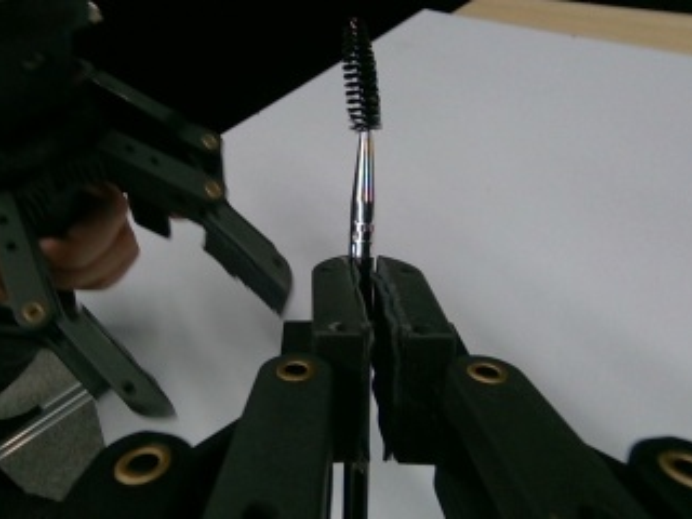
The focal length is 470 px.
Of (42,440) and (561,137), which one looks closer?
(561,137)

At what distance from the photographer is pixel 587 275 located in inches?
10.60

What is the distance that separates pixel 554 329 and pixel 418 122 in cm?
23.4

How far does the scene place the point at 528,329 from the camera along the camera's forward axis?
257mm

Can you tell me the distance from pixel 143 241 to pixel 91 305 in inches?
2.90

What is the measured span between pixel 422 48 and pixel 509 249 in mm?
306

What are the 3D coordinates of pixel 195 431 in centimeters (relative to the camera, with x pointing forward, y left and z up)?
(27.0, 8.8, -10.1)

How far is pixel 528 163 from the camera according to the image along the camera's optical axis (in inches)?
13.55

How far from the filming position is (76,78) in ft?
0.55

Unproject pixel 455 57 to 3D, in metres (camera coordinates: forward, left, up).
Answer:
(0.477, -0.108, 0.202)

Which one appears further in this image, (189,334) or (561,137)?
(561,137)

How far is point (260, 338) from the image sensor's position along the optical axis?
0.30 m

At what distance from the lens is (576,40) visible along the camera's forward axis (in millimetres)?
434

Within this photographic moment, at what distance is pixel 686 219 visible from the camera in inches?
10.90

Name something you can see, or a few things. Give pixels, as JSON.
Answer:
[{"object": "brush", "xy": [366, 139]}]

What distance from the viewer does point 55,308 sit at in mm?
138

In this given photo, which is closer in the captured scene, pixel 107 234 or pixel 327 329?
pixel 327 329

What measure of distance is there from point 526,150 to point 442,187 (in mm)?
67
